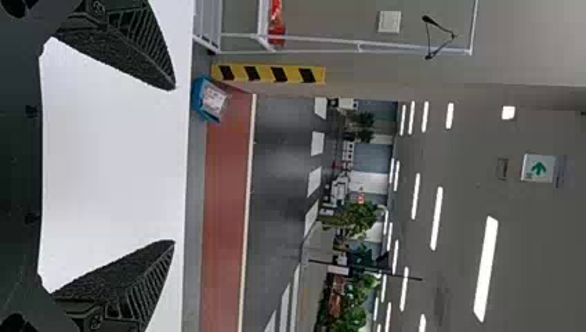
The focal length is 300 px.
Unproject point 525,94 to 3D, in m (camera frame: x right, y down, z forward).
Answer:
(1.459, -0.439, 1.857)

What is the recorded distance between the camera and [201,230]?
2.337m

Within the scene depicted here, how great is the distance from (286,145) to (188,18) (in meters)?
4.125

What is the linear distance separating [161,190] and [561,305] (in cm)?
314.5

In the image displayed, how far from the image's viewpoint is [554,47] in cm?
159.3

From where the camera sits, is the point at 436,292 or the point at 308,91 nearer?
the point at 308,91

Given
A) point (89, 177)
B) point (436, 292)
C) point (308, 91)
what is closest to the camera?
point (89, 177)

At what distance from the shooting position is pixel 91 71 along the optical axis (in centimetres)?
29.9

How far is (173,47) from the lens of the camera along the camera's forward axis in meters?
0.410

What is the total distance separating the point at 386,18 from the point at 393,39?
128 mm

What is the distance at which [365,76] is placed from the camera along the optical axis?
1.849 m

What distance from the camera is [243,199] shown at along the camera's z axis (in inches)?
122.75

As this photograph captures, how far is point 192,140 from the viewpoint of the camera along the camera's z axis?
6.737 feet

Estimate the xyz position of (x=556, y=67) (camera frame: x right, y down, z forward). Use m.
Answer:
(1.420, -0.527, 1.600)

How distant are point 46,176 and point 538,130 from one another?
3635 mm

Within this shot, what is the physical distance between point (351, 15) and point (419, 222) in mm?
6811

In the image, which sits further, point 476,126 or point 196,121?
point 476,126

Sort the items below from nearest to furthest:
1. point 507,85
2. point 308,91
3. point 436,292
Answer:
point 507,85 < point 308,91 < point 436,292

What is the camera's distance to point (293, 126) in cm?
489.8

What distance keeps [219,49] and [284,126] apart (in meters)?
2.377

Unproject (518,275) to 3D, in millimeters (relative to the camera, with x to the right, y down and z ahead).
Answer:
(2221, 1095, 2913)

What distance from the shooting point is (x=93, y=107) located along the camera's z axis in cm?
30.5

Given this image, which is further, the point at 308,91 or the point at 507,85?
the point at 308,91
